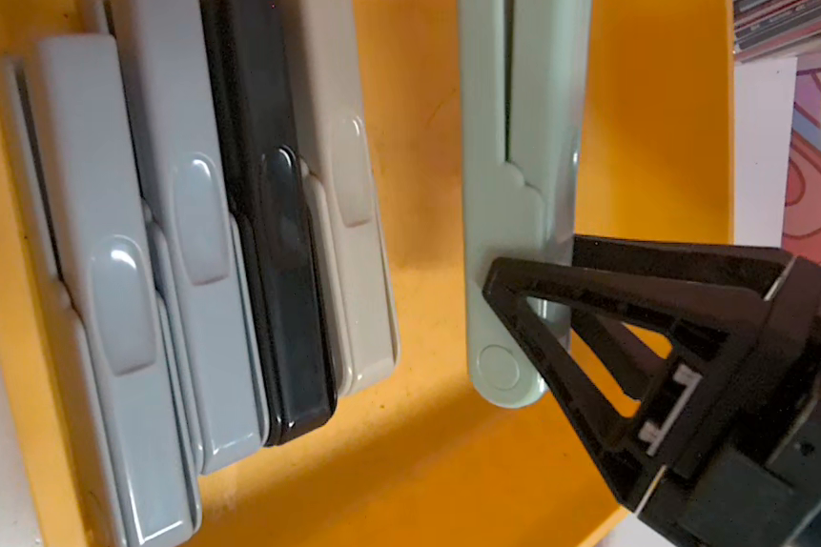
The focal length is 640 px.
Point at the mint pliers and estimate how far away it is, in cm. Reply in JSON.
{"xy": [522, 111], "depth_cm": 20.7}
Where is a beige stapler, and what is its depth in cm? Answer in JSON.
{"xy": [343, 159], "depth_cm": 21.1}
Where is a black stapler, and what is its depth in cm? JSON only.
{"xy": [269, 199], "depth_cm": 19.5}
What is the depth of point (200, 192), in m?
0.180
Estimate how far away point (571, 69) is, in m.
0.198
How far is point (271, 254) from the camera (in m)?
0.198
